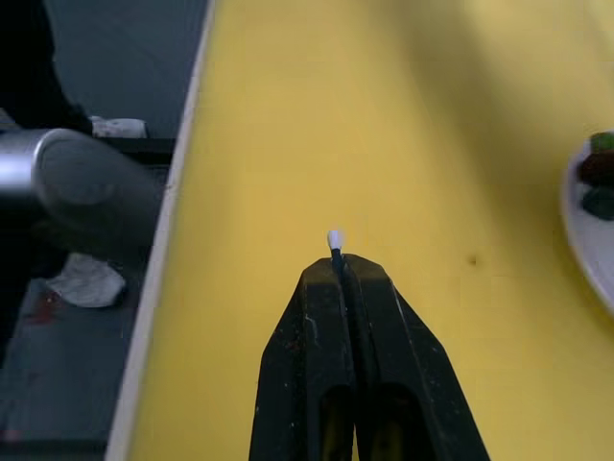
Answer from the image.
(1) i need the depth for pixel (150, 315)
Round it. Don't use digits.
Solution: Thirteen centimetres.
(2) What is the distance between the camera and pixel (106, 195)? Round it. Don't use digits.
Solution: Thirty-one centimetres.
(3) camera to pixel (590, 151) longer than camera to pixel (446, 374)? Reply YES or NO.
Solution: YES.
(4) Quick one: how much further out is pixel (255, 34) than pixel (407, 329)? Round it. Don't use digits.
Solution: Thirteen centimetres.
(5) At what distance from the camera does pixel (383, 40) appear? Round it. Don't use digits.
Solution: Twenty centimetres.
